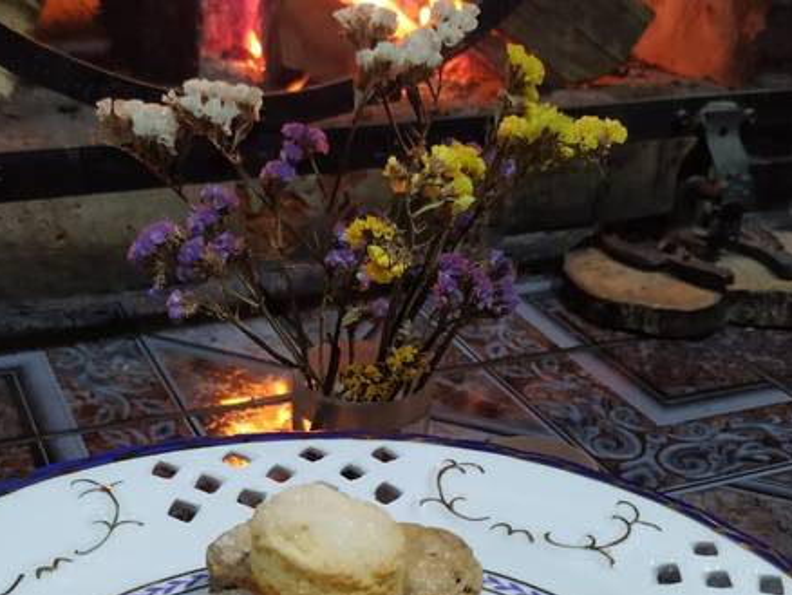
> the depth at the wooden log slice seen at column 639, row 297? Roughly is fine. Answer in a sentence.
The depth is 139 cm.
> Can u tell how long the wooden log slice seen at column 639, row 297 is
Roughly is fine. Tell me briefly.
13 cm.
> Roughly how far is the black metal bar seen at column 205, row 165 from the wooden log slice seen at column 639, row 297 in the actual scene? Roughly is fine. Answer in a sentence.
I get 37 cm.
